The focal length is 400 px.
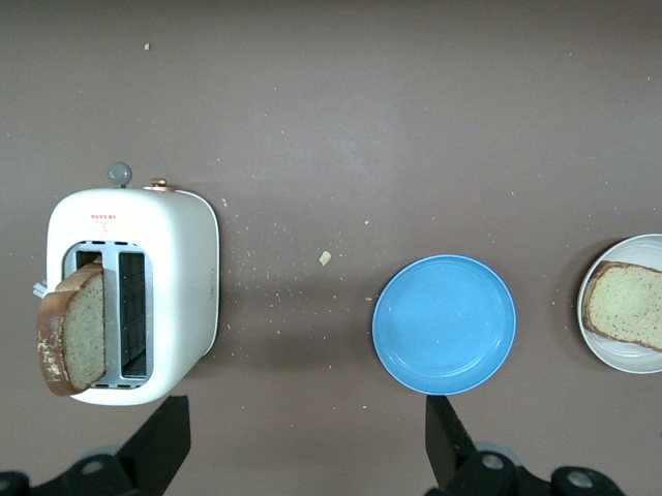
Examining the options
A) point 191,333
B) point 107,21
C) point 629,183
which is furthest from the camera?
point 629,183

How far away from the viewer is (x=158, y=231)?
0.387 meters

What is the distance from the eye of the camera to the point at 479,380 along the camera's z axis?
55.7cm

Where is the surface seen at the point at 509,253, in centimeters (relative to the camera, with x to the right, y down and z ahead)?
(24.5, 0.2, 56.0)

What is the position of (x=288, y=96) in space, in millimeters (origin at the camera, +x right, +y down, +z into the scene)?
(-61, -206, 528)

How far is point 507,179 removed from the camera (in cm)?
54.7

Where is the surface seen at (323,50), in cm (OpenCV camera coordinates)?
(-1.5, -26.5, 52.2)

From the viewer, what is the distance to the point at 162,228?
38.8 cm

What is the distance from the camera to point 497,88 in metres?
0.533

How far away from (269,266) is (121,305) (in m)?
0.200

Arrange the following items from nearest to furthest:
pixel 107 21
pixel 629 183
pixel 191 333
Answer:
pixel 191 333, pixel 107 21, pixel 629 183

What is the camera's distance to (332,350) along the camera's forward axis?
0.569 meters

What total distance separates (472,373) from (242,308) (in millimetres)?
336

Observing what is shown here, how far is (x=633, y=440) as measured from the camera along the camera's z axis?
596 millimetres

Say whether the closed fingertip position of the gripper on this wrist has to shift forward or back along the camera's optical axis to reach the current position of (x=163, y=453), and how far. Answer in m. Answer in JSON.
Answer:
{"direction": "back", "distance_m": 0.037}

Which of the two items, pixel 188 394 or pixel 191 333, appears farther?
pixel 188 394

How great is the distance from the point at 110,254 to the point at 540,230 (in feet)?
1.755

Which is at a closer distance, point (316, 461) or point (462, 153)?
point (462, 153)

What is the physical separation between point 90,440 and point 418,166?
610 mm

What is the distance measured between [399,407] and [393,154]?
1.185 ft

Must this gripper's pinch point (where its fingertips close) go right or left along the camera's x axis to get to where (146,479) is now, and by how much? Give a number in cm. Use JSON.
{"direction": "left", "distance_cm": 4.5}

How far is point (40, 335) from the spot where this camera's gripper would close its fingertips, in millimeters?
277

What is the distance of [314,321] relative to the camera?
56.4 cm

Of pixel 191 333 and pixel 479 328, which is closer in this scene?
pixel 191 333

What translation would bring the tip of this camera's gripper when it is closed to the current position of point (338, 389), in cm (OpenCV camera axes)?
(1.7, 13.4, 41.2)

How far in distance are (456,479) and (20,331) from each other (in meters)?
0.660

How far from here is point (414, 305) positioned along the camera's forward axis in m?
0.559
